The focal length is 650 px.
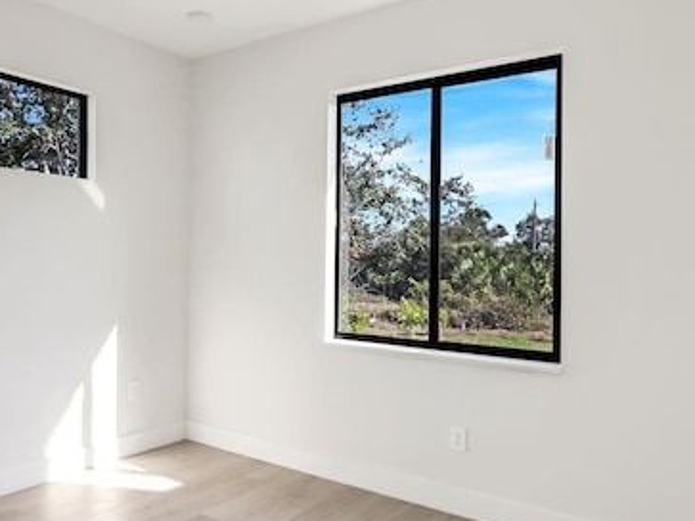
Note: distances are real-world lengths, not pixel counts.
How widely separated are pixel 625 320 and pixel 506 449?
0.79 meters

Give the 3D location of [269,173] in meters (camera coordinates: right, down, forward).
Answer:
(-0.49, -0.53, 3.92)

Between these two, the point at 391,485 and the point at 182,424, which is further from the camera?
the point at 182,424

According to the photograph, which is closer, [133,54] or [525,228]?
[525,228]

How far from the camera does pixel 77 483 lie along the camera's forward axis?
332 centimetres

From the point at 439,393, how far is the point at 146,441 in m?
1.89

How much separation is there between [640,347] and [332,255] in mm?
1602

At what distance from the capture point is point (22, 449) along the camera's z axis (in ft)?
10.4

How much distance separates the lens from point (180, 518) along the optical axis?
2987 mm

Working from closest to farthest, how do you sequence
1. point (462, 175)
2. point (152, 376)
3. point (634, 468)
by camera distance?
point (634, 468), point (462, 175), point (152, 376)

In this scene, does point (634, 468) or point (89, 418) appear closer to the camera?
point (634, 468)

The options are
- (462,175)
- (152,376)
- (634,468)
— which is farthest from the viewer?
(152,376)

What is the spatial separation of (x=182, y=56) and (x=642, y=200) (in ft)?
9.43

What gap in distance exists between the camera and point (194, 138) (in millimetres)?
4248

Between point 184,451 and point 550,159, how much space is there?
2712mm

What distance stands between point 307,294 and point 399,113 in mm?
1126

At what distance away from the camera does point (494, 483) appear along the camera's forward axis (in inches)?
125

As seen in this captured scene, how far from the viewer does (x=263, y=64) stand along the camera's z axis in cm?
395

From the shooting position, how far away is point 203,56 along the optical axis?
4.21 metres

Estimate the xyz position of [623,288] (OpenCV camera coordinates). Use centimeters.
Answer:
(113, 12, 291)

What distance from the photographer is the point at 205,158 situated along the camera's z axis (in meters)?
4.19

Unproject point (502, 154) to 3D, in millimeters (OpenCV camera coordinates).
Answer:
(730, -514, 3296)

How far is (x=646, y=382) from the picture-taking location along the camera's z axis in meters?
2.86
